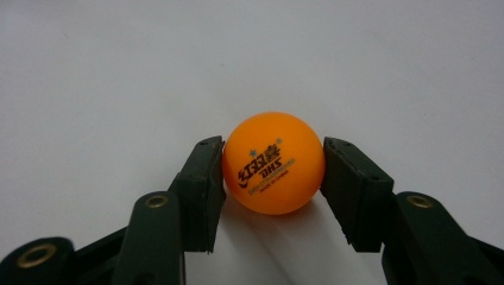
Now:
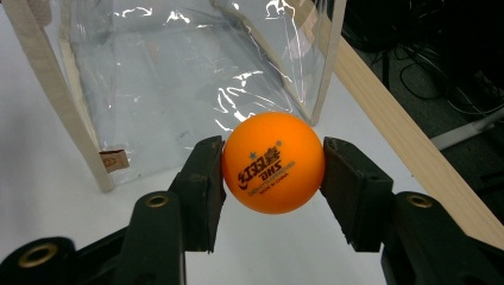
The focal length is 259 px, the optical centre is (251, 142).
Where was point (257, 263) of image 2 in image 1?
[233, 53]
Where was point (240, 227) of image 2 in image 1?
[201, 19]
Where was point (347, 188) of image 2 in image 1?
on the gripper
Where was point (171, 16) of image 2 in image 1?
out of view
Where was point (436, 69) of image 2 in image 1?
out of view
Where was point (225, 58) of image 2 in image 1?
out of view
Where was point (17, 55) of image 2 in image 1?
out of view
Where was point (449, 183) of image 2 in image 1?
out of view
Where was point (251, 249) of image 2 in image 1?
[221, 40]
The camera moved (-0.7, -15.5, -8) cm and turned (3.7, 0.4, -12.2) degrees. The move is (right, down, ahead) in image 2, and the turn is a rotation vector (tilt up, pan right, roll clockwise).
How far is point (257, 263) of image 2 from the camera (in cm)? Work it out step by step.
Match in image 1: (233, 53)
Lens distortion: small
Corrected for the turn = (233, 53) rotated by (-3.7, -0.4, 12.2) degrees = (249, 69)
Disparity in y = 69 - 263 = -194 px
Pixels from centre = 69 - 142 = -73 px
Depth = (focal length * move down - pixels from centre * move ahead) / disparity = (259 * (-15.5) - (-73) * (-8)) / (-194) = (-4014.5 - 584) / (-194) = -4598.5 / (-194) = 23.7 cm
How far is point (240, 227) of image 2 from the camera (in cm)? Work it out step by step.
Match in image 1: (201, 19)
Lens distortion: small
Corrected for the turn = (201, 19) rotated by (-3.7, -0.4, 12.2) degrees = (225, 31)
Disparity in y = 31 - 227 = -196 px
Pixels from centre = 31 - 142 = -111 px
Depth = (focal length * move down - pixels from centre * move ahead) / disparity = (259 * (-15.5) - (-111) * (-8)) / (-196) = (-4014.5 - 888) / (-196) = -4902.5 / (-196) = 25.0 cm
